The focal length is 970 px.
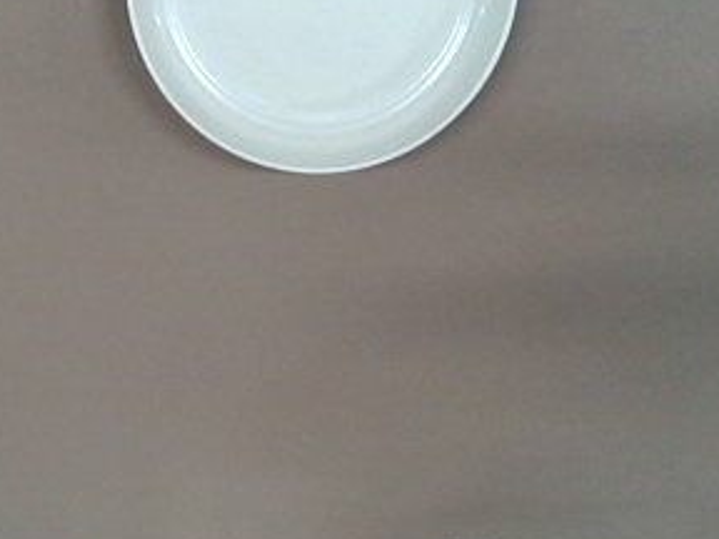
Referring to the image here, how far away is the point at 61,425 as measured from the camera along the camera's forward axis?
1.904 ft

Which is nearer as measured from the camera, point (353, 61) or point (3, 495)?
point (353, 61)

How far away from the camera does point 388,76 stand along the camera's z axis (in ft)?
1.703

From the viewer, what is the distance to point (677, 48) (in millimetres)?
535

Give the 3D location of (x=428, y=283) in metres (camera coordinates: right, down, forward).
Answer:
(0.038, 0.007, 0.570)

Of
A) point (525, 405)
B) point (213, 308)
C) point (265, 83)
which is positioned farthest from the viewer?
point (525, 405)

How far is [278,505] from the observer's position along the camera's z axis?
61.2 cm

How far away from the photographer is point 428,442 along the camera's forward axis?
23.88 inches

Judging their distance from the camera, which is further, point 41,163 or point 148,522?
point 148,522

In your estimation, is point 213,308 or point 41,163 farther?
point 213,308

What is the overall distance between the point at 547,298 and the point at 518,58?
0.141 metres

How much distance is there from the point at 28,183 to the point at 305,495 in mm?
257

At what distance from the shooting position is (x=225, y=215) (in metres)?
0.543

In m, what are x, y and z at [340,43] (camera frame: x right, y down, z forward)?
(-0.011, -0.120, 0.511)

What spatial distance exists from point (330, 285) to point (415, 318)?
5.4 centimetres

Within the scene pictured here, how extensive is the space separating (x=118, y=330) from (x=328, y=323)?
12.4 cm

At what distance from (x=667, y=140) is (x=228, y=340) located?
0.889 ft

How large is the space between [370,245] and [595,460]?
19.8 centimetres

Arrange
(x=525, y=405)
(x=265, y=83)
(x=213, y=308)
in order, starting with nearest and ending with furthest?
(x=265, y=83) < (x=213, y=308) < (x=525, y=405)

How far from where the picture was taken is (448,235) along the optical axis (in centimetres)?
56.0

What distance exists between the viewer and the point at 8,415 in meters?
0.574

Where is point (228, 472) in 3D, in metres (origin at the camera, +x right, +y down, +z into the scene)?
(-0.082, 0.126, 0.601)

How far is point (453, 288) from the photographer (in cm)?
57.2
